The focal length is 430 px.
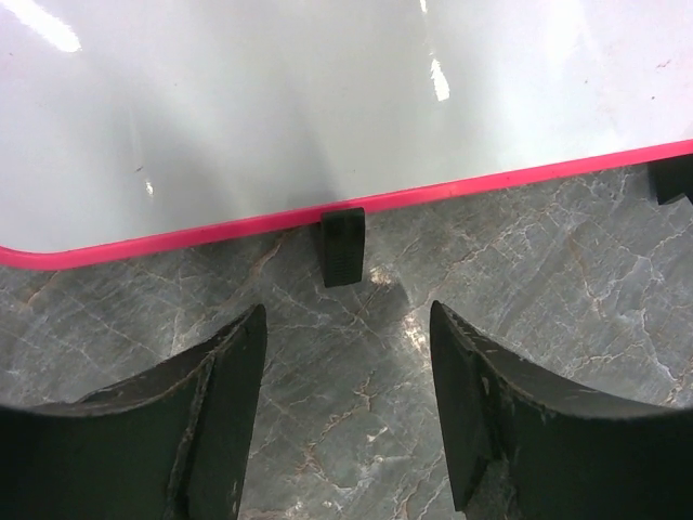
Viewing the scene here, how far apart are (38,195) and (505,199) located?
0.521ft

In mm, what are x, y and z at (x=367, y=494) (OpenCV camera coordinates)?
(6, 95, 172)

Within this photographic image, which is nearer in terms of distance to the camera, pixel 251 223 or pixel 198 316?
pixel 251 223

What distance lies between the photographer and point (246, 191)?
124mm

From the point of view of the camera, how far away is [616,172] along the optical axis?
0.182m

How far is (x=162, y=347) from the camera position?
154 mm

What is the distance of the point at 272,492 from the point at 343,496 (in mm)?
29

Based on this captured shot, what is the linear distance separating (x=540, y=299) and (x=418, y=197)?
8.1 cm

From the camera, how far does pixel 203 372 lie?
0.310ft

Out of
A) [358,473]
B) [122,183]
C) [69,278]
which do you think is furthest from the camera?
[358,473]

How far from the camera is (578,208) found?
0.591 ft

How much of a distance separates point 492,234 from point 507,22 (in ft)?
0.269

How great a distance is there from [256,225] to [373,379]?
7.9 cm

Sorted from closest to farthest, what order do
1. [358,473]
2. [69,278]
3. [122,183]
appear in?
1. [122,183]
2. [69,278]
3. [358,473]

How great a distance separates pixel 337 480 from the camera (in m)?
0.169

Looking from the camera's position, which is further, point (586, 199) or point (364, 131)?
point (586, 199)

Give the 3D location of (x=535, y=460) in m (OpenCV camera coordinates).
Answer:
(0.026, 0.029, 0.061)

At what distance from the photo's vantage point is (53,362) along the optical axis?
148 mm

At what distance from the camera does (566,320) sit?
7.20 inches

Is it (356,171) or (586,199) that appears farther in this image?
(586,199)

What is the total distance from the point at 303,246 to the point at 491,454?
102mm

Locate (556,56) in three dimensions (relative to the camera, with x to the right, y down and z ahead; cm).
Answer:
(5.9, -5.9, 12.2)

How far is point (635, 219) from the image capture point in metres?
0.186
